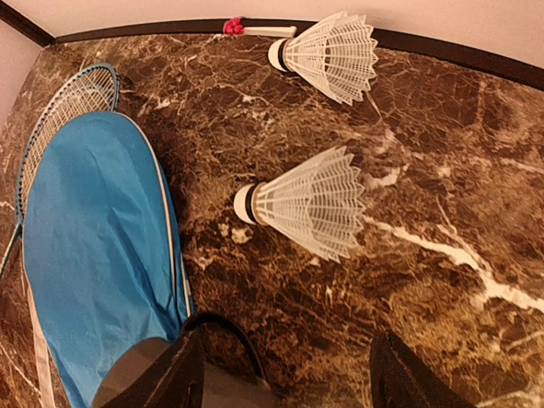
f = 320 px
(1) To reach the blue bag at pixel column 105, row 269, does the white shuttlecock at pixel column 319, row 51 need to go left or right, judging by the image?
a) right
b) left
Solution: b) left
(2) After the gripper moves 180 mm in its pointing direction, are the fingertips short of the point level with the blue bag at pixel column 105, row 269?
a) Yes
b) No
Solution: b) No
